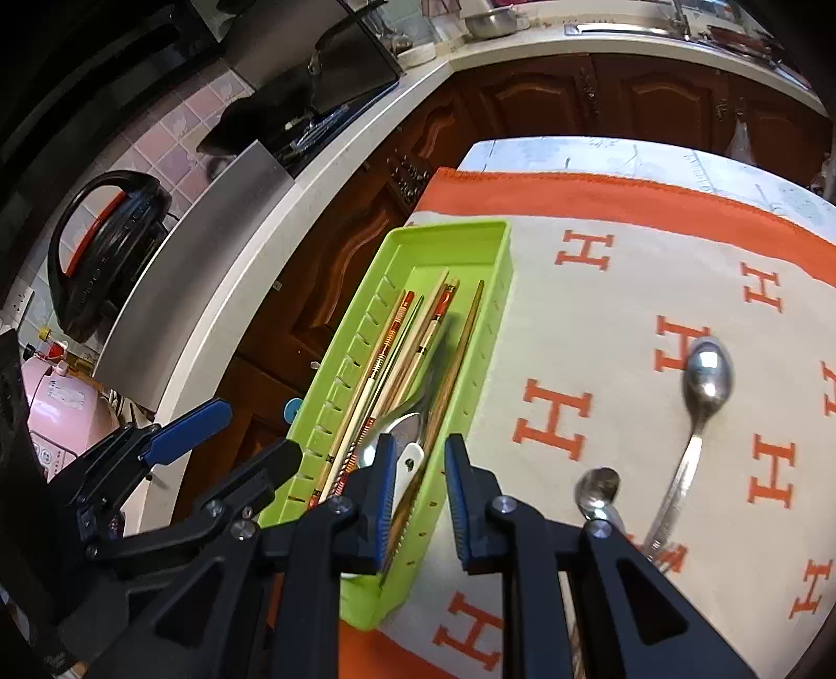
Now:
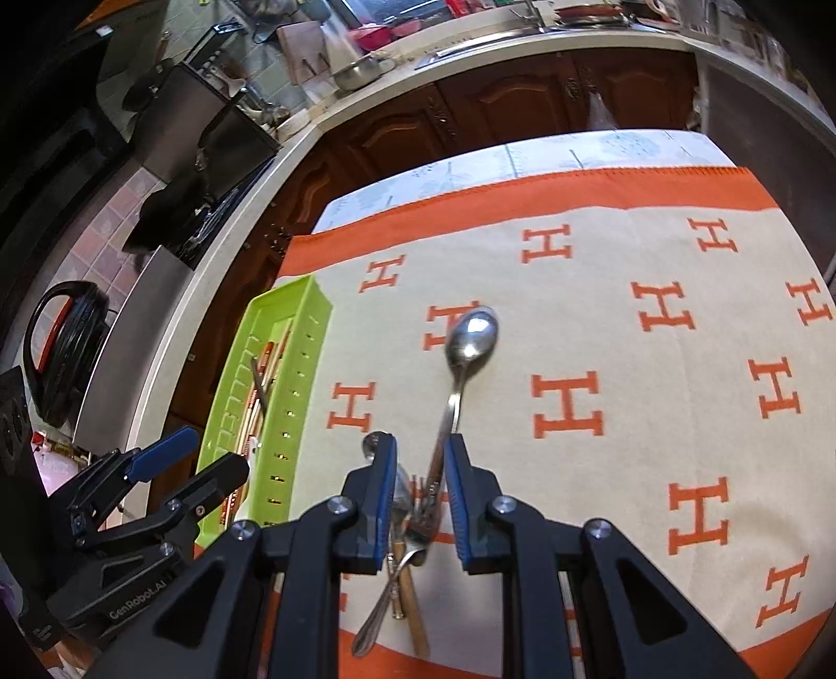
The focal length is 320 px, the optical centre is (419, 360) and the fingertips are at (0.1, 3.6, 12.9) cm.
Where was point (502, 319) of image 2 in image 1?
[734, 361]
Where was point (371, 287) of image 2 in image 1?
[572, 262]
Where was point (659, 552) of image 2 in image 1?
out of view
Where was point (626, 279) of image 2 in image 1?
[818, 355]
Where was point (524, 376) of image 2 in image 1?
[749, 433]
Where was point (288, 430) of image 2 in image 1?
[462, 432]
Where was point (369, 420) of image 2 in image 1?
[581, 445]
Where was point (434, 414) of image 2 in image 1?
[668, 457]
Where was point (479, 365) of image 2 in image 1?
[715, 409]
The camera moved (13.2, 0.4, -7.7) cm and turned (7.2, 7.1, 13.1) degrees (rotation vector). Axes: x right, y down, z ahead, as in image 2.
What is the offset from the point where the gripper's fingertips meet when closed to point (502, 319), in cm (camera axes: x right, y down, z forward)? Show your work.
Match in image 1: (734, 361)
Lens distortion: too large to triangulate
Depth by eye ≈ 24.5 cm
Right of the camera ≈ 6.6 cm
Down from the camera ≈ -3.2 cm
From the fingertips = (right, down, depth) - fingertips = (6.6, -3.2, 24.5) - (0.1, 3.6, 12.9) = (6.5, -6.8, 11.6) cm
Between the fingers? no
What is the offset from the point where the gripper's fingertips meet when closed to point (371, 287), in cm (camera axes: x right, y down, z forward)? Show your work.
Match in image 1: (572, 262)
Lens distortion: too large to triangulate
Depth by eye ≈ 33.6 cm
Right of the camera = (x - centre x) × depth / focal length = (371 - 419) × 33.6 / 320 = -5.0 cm
Down from the camera = (y - centre y) × depth / focal length = (287 - 360) × 33.6 / 320 = -7.7 cm
From the fingertips = (right, down, depth) - fingertips = (-5.0, -7.7, 33.6) - (0.1, 3.6, 12.9) = (-5.1, -11.3, 20.7) cm
Between the fingers? no
